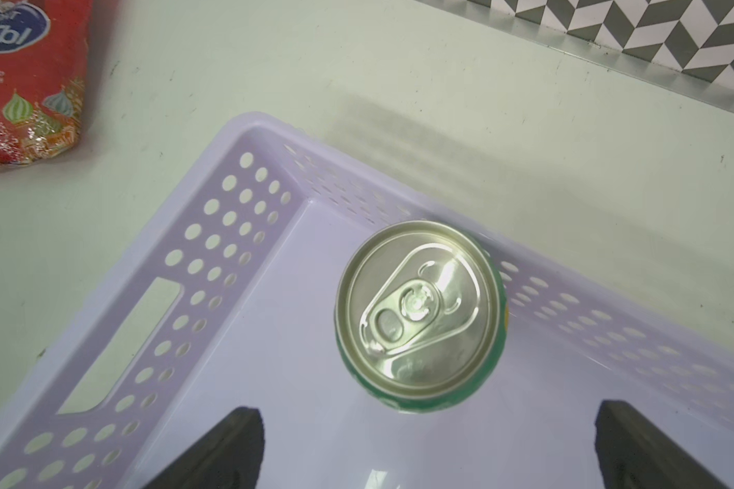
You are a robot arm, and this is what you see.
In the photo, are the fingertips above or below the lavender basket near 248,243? Below.
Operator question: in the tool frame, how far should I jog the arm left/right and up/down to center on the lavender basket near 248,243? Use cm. 10.6 cm left; 2.7 cm down.
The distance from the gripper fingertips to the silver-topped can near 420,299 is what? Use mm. 32 mm.
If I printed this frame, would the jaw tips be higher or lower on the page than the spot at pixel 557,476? Higher.
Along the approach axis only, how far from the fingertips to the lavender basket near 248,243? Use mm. 132 mm.
